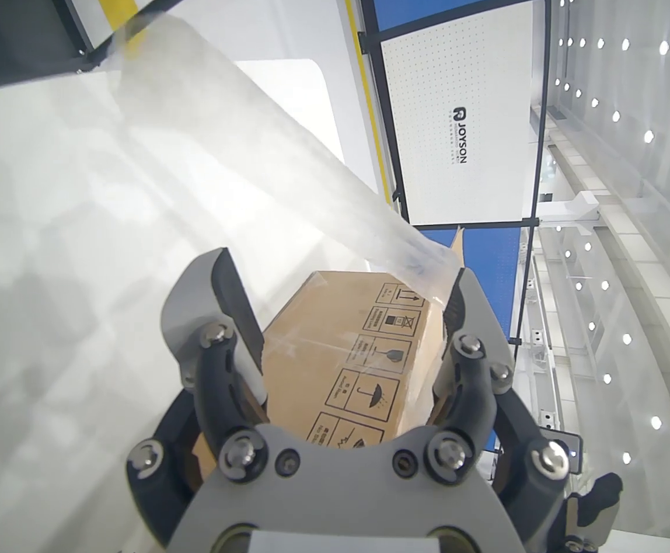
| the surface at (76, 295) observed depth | 161 mm |
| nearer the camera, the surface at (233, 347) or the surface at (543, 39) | the surface at (233, 347) |
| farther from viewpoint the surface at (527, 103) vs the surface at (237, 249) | the surface at (527, 103) |
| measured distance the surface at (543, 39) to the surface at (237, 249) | 2280 mm |
